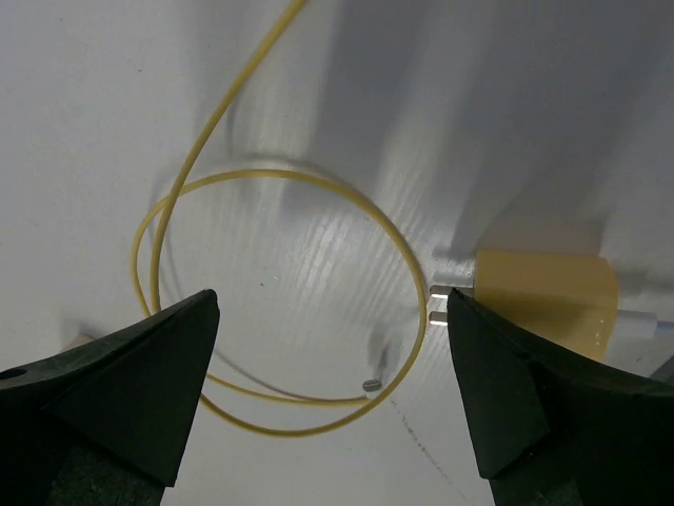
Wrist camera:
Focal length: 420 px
* **the surface at (377, 291) camera depth:** 0.179 m.
* **camera depth of the surface at (415, 49):** 0.128 m.
* **Distance (the surface at (70, 191), the surface at (125, 371)):** 0.152 m.
* **the surface at (156, 157) depth from viewpoint:** 0.176 m.
* **d_depth(the surface at (70, 191), the surface at (125, 371)):** 0.112 m.
* **the surface at (181, 150) compared to the surface at (547, 296), nearer:** The surface at (547, 296).
